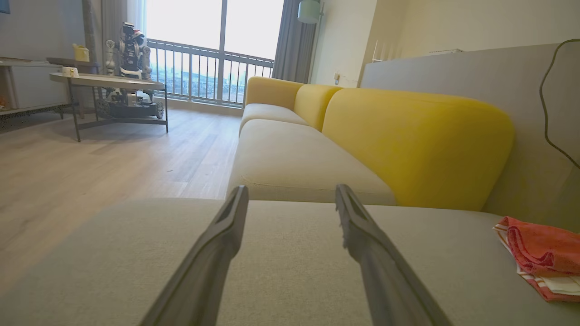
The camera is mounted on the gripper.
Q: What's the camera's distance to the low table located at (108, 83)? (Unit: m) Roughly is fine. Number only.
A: 1.60
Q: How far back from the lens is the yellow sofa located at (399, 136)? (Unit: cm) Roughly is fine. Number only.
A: 85
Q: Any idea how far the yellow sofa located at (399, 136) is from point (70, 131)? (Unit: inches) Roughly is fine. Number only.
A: 96
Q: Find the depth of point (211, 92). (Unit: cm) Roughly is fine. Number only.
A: 376
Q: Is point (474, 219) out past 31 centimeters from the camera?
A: Yep.
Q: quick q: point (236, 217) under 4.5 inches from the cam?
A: Yep.
